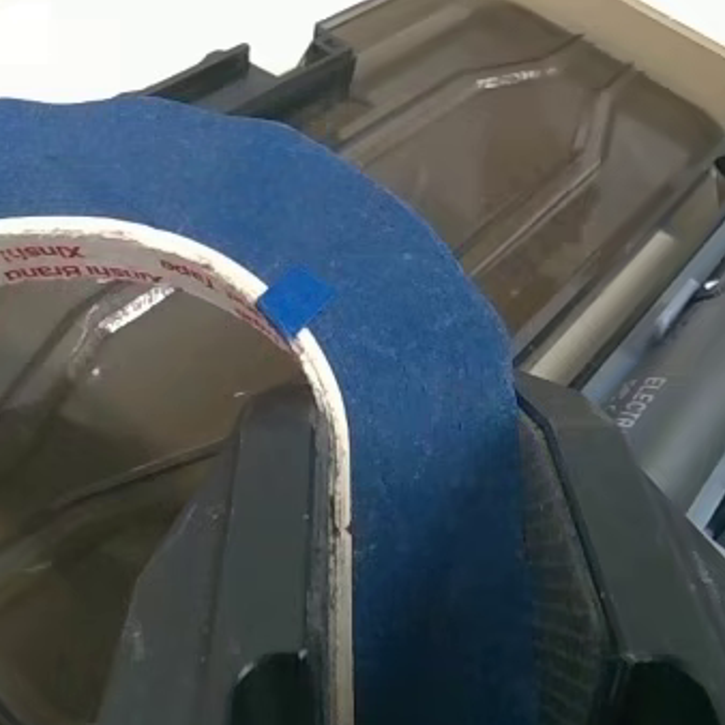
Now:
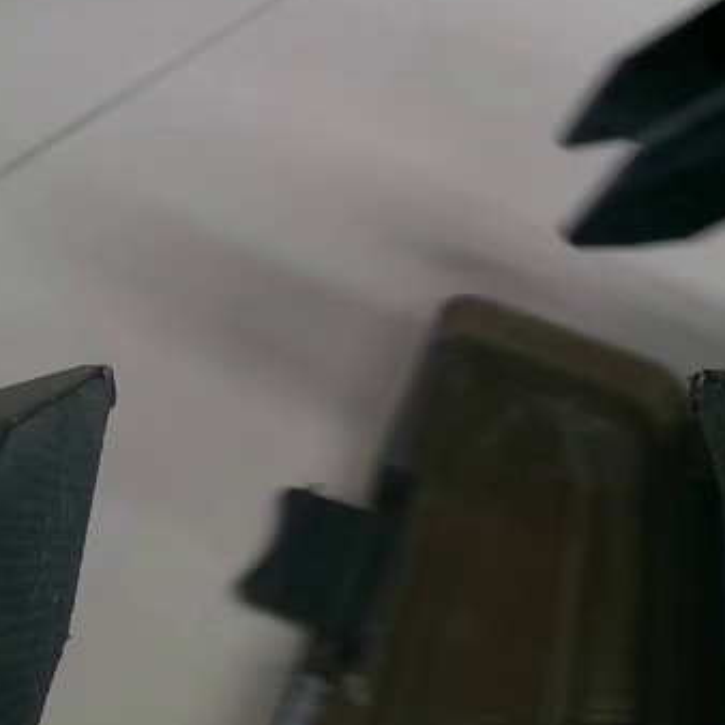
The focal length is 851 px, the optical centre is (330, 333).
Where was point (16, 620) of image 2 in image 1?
on the gripper
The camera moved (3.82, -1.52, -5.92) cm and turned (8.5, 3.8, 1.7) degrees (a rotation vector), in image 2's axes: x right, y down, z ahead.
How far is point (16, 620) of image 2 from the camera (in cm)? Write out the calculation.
Same point in image 1: it moves with the camera, so can't triangulate
Depth: about 7.2 cm
